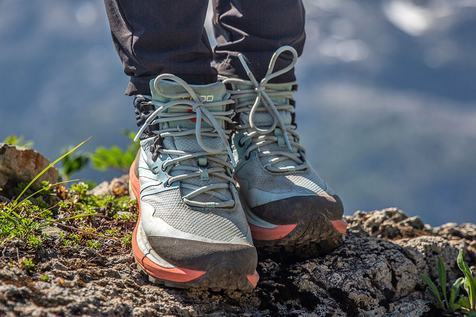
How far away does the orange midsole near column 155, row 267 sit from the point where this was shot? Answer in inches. 20.8 in
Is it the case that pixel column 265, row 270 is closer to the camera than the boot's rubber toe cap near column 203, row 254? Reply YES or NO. NO
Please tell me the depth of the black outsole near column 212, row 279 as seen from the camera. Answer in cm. 50.8 cm
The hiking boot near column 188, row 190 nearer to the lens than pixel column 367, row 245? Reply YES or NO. YES
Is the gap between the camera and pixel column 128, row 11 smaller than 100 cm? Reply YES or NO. YES
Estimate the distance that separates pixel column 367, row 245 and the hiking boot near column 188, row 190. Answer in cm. 22.9 cm
